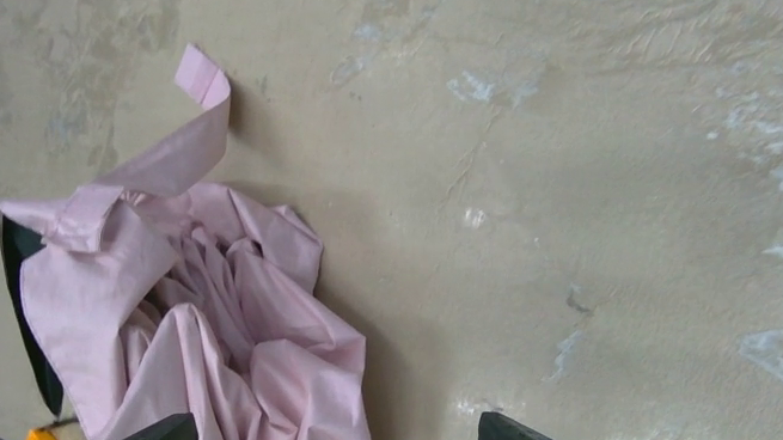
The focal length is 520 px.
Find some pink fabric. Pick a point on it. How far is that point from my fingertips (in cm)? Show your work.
Where the fingertips would meet: at (333, 418), depth: about 14.6 cm
Pink fabric: at (182, 325), depth: about 23.3 cm
Forward = object depth - fingertip depth = 23.3 - 14.6 = 8.7 cm
Right of the fingertips: about -6.9 cm
Down from the fingertips: about -2.0 cm
Total distance = sqrt(forward^2 + right^2 + down^2) = sqrt(8.7^2 + (-6.9)^2 + (-2.0)^2) = 11.3 cm
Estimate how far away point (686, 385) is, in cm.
21.5
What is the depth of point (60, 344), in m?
0.230
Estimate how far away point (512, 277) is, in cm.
25.2
